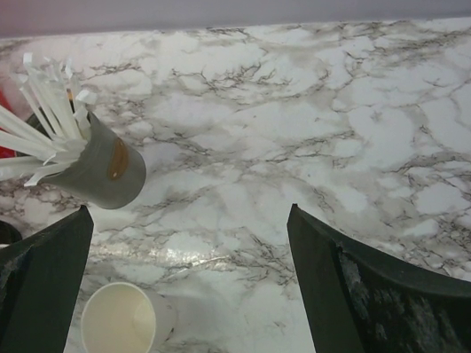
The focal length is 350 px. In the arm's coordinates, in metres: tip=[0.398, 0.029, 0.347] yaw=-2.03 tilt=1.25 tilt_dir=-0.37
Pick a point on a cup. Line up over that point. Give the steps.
Cup: at (128, 320)
Where the gripper would land: (262, 277)
Error right in the image ≈ -0.185 m
Error up in the image ≈ -0.052 m
Image right, in the arm's axes = (cos(yaw), sin(yaw)) = (cos(-2.03), sin(-2.03)) = (-0.443, -0.896)
Image up, in the arm's axes = (-sin(yaw), cos(yaw)) = (0.896, -0.443)
Move = error right × image right + error up × image up = -0.185 × (-0.443, -0.896) + (-0.052) × (0.896, -0.443) = (0.035, 0.189) m
New position = tip + move = (0.398, 0.029) + (0.035, 0.189) = (0.433, 0.218) m
Length of the move = √(0.035² + 0.189²) = 0.192 m
Lined up already (within 0.02 m)? 0.192 ≥ 0.02, so no
